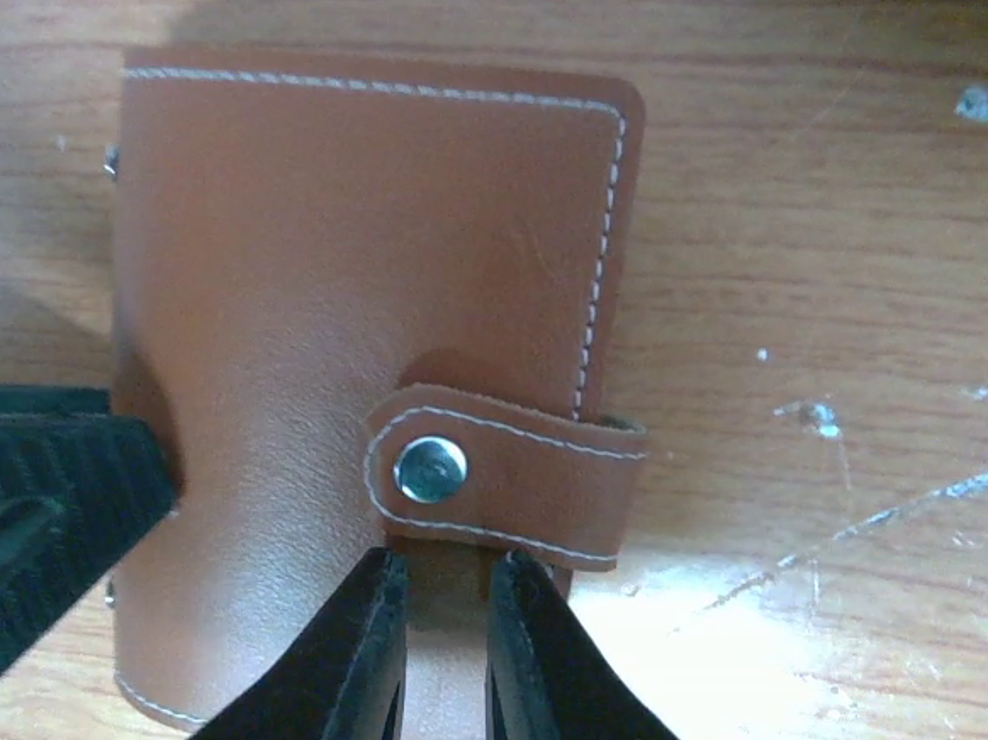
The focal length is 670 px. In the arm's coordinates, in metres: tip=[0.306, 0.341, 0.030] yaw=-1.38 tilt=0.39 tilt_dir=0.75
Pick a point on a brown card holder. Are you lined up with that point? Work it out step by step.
Brown card holder: pixel (367, 248)
Where the gripper would land: (458, 568)
Gap right in the image ~ -0.012 m
Gap up in the image ~ 0.047 m
Image right, in the arm's axes = (cos(yaw), sin(yaw)) = (cos(-1.38), sin(-1.38)) = (0.190, -0.982)
Image up, in the arm's axes = (-sin(yaw), cos(yaw)) = (0.982, 0.190)
Move = gap right * image right + gap up * image up = -0.012 * (0.190, -0.982) + 0.047 * (0.982, 0.190) = (0.044, 0.021) m
New position = tip + move = (0.306, 0.341) + (0.044, 0.021) = (0.350, 0.362) m
Distance to move = sqrt(0.044**2 + 0.021**2) = 0.049 m
Lined up (within 0.02 m)? 0.049 >= 0.02, so no
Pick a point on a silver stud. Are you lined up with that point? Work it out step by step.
Silver stud: pixel (432, 465)
Where the gripper would land: (458, 568)
Gap right in the image ~ -0.003 m
Gap up in the image ~ 0.016 m
Image right, in the arm's axes = (cos(yaw), sin(yaw)) = (cos(-1.38), sin(-1.38)) = (0.190, -0.982)
Image up, in the arm's axes = (-sin(yaw), cos(yaw)) = (0.982, 0.190)
Move = gap right * image right + gap up * image up = -0.003 * (0.190, -0.982) + 0.016 * (0.982, 0.190) = (0.015, 0.006) m
New position = tip + move = (0.306, 0.341) + (0.015, 0.006) = (0.321, 0.347) m
Distance to move = sqrt(0.015**2 + 0.006**2) = 0.016 m
Lined up (within 0.02 m)? 0.016 < 0.02, so yes
